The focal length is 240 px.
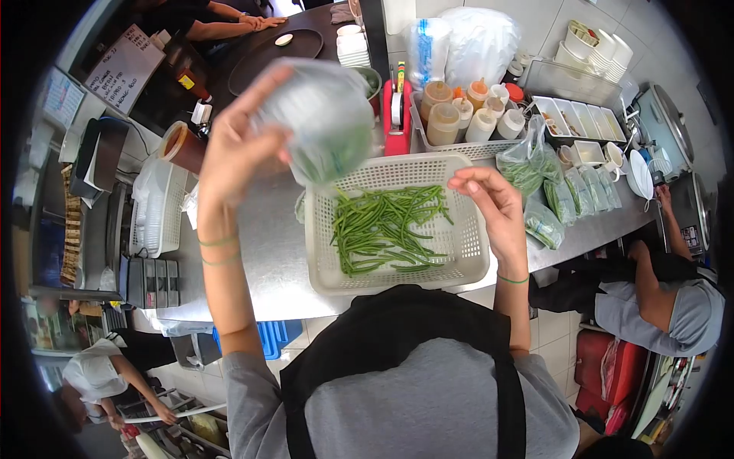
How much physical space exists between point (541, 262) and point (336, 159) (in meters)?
0.552

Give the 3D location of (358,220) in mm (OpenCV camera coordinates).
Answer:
(-35, -31, 527)

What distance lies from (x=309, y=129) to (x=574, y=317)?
2049 mm

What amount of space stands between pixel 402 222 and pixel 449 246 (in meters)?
0.120

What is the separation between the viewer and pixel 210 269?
8.69 inches

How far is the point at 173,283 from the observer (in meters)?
0.585

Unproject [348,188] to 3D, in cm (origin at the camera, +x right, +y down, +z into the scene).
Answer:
(-6.0, -10.5, 54.1)

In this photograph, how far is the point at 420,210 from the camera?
0.536 m

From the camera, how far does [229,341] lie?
260 millimetres

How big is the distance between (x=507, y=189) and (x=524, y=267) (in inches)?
4.01

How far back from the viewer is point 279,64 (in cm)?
16.1

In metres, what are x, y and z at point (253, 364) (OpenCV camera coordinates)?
(-0.156, 0.168, 0.240)

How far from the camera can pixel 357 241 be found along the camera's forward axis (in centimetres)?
53.5

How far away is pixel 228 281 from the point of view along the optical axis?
23.5 cm

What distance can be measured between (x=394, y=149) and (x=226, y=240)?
16.51 inches

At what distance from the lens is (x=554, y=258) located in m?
0.493

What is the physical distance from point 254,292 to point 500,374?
591mm

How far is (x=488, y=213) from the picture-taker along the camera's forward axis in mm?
243
